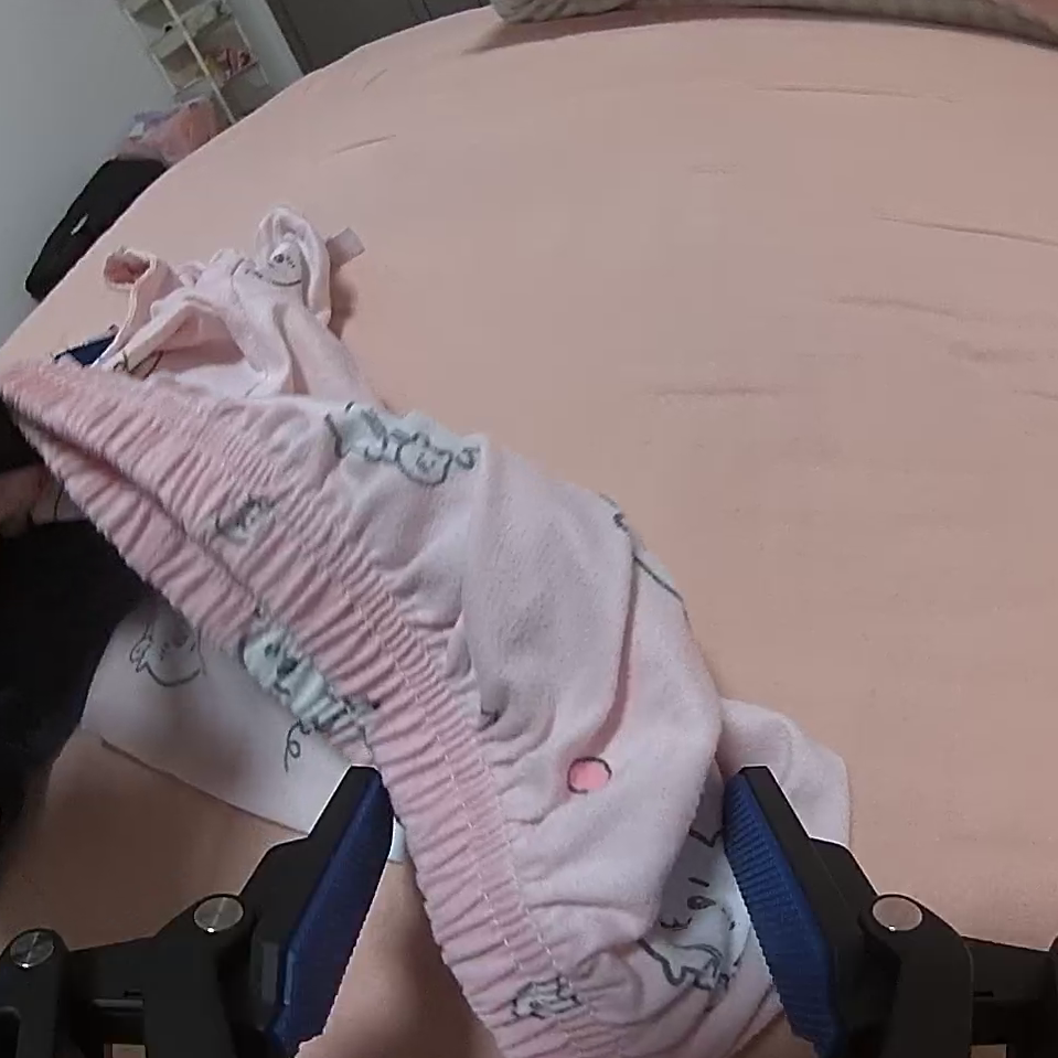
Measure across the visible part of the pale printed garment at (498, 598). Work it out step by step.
Real size: about 6.8 cm
Opposite edges: (322, 735), (616, 508)
Size in the image = sqrt((616 - 322)^2 + (735 - 508)^2) = 371 px
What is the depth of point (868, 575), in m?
0.135
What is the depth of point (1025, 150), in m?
0.219
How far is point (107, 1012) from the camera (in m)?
0.058
